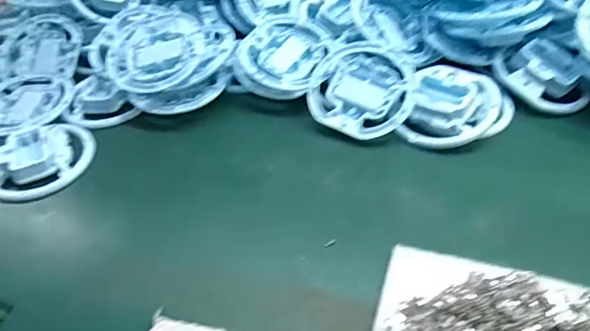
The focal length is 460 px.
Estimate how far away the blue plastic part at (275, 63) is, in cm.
49.6
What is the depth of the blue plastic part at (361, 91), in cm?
45.7
